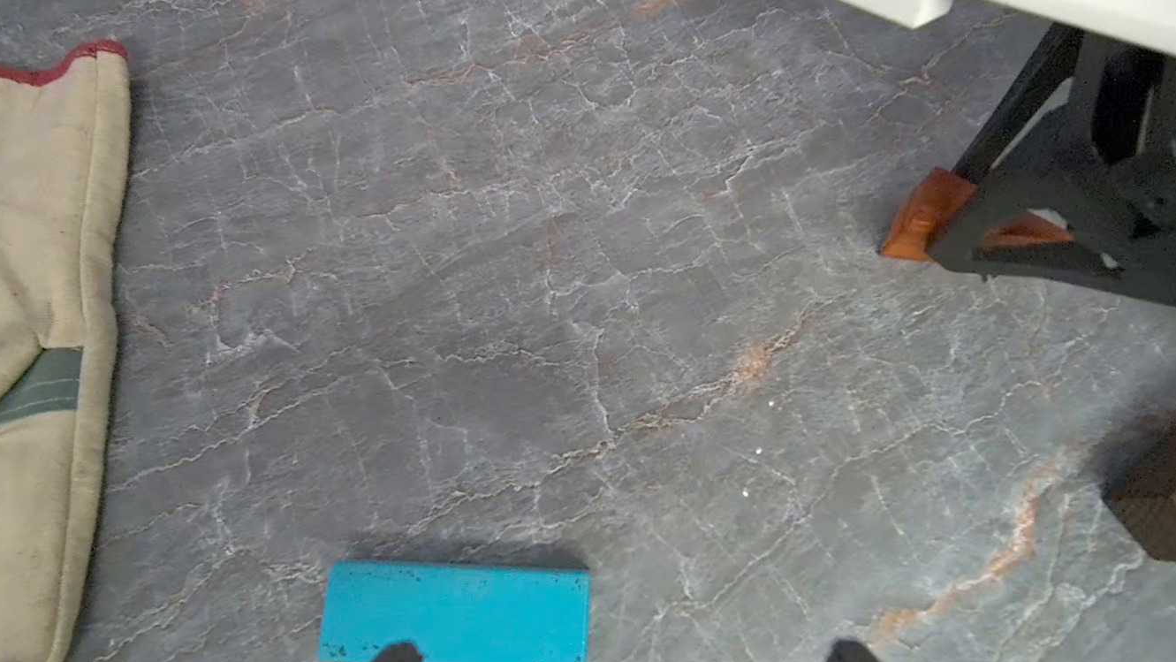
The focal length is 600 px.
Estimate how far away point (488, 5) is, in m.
0.284
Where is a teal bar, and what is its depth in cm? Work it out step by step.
Location: (481, 617)
Endpoints: (324, 610), (587, 623)
Span in pixels = sqrt((587 - 324)^2 + (623 - 610)^2) = 263 px
Real span: about 9.0 cm
Distance from the camera = focal length * real span / span in pixels = 600 * 9.0 / 263 = 20.5 cm
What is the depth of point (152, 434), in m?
0.233
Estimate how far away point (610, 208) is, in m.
0.257
